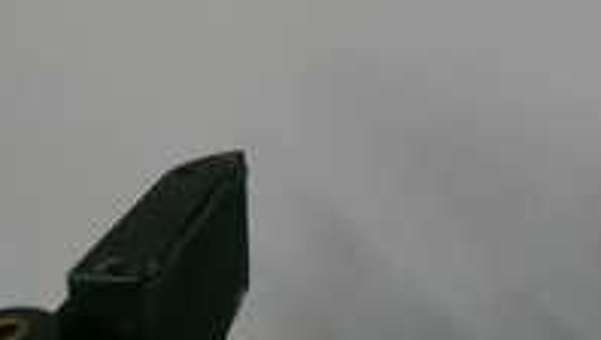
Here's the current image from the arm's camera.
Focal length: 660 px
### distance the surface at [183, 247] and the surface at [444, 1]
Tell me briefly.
Straight line: 0.125 meters.

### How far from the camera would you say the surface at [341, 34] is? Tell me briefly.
I'd estimate 0.175 meters.

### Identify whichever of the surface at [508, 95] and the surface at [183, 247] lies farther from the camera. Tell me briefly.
The surface at [508, 95] is further.

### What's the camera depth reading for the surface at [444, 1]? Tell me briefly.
0.175 meters or so.

